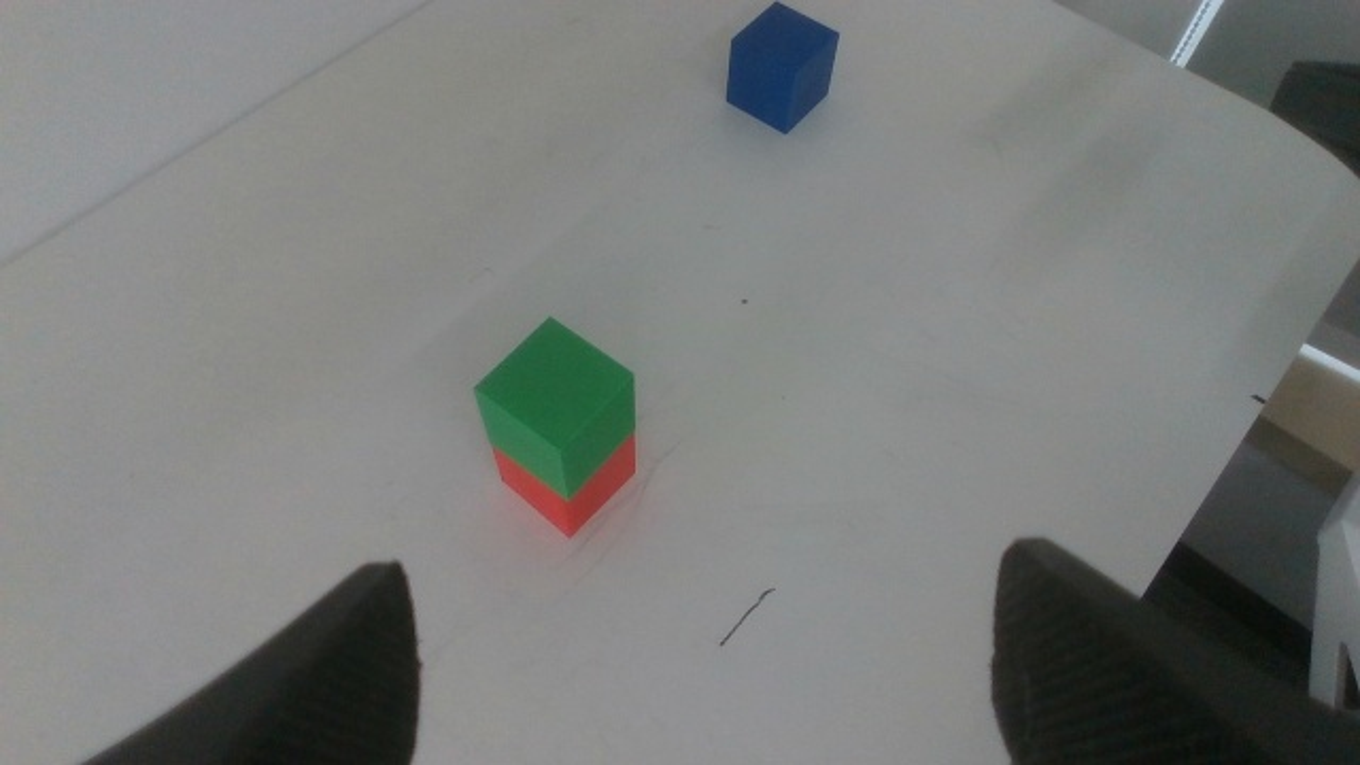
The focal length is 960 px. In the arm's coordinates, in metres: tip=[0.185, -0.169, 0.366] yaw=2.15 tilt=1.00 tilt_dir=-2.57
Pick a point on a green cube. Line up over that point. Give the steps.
Green cube: pixel (555, 394)
Where the gripper would land: below the picture
Gap right in the picture ≈ -0.057 m
Gap up in the picture ≈ 0.198 m
Picture right, in the arm's axes = (cos(yaw), sin(yaw)) = (cos(2.15), sin(2.15)) = (-0.547, 0.837)
Picture up, in the arm's axes = (-sin(yaw), cos(yaw)) = (-0.837, -0.547)
Move = gap right × picture right + gap up × picture up = -0.057 × (-0.547, 0.837) + 0.198 × (-0.837, -0.547) = (-0.135, -0.156) m
Target = tip + move = (0.185, -0.169) + (-0.135, -0.156) = (0.050, -0.325) m
Distance to move = √((-0.135)² + (-0.156)²) = 0.206 m
Lined up before moving (within 0.02 m)? 0.206 ≥ 0.02, so no
